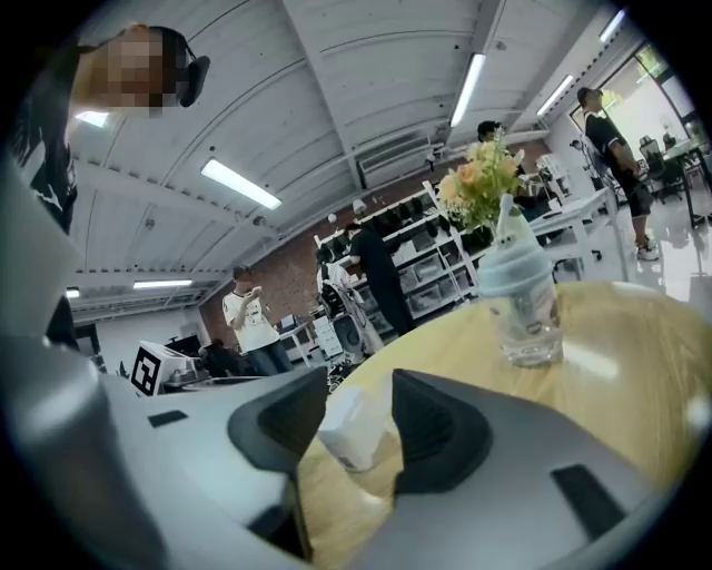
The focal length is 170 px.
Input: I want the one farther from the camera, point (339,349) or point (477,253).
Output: point (339,349)
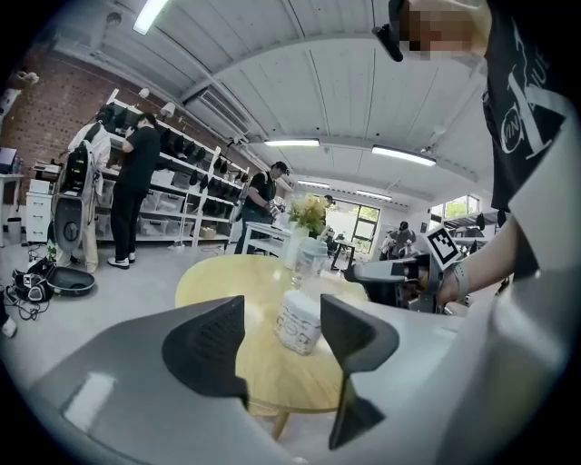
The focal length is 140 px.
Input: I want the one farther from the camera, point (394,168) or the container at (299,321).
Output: point (394,168)
